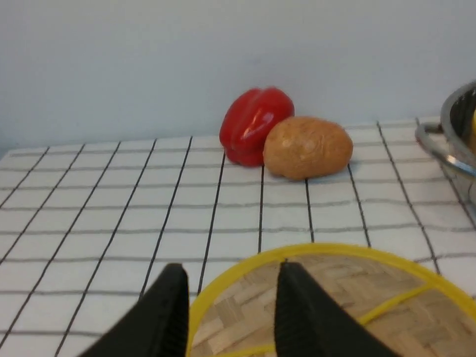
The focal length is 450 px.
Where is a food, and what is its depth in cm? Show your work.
Location: (308, 151)
Edges: (264, 148), (352, 148)
Size in the image = 352 − 264 = 88 px
Real size ≈ 8.7 cm
Depth = focal length × real size ÷ size in the image = 450 × 8.7 ÷ 88 = 44.5 cm
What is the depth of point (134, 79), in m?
0.529
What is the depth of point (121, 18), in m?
0.491
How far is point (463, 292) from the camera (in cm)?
31.0
